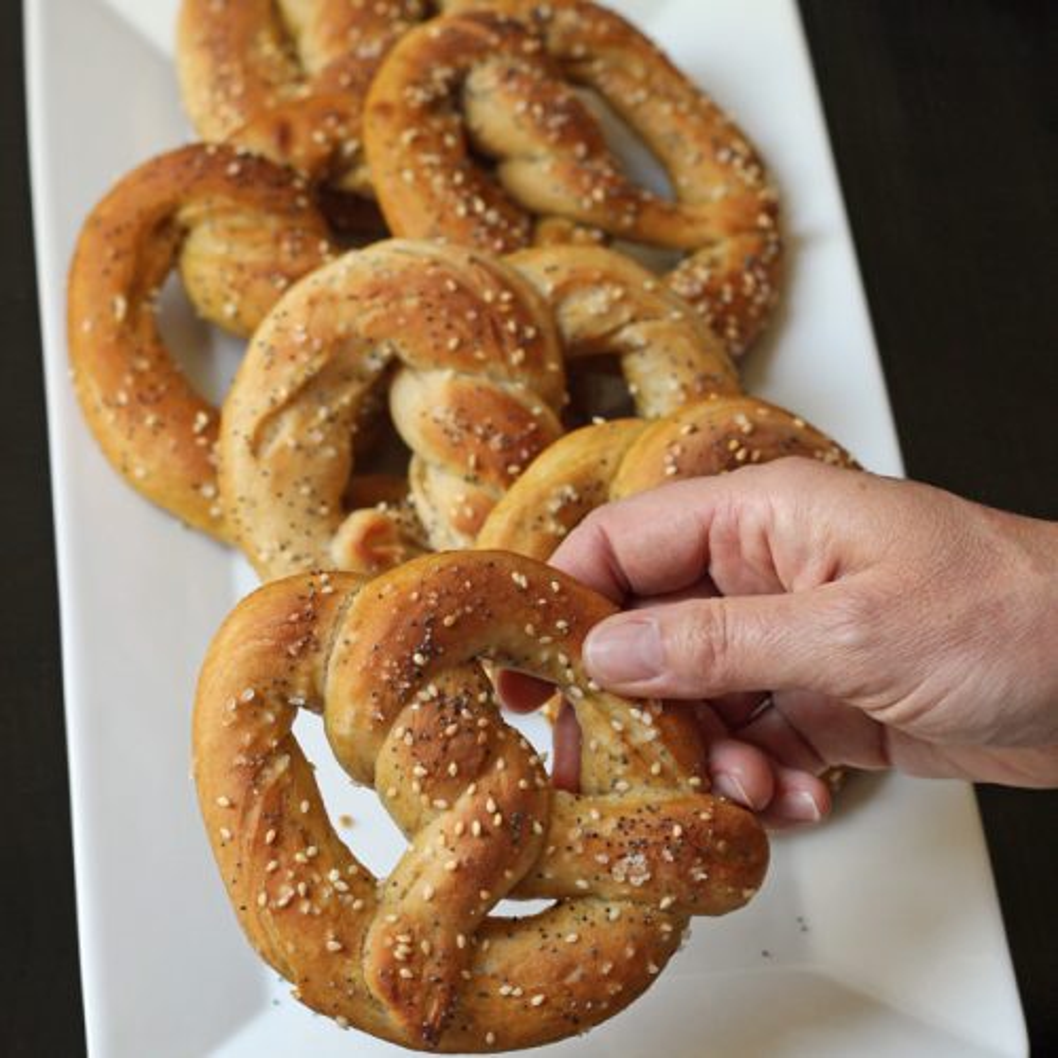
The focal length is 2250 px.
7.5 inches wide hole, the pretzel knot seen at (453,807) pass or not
yes

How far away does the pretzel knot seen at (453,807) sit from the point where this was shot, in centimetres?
The camera is 46.0 centimetres from the pretzel knot seen at (453,807).

